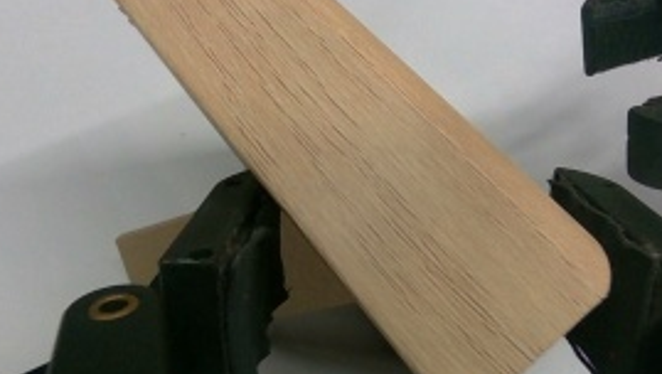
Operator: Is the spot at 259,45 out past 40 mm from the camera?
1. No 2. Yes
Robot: 2.
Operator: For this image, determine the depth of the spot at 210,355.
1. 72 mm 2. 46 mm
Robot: 1.
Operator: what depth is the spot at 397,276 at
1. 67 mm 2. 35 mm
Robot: 1.
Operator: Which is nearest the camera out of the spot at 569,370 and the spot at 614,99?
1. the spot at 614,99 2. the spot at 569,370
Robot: 2.
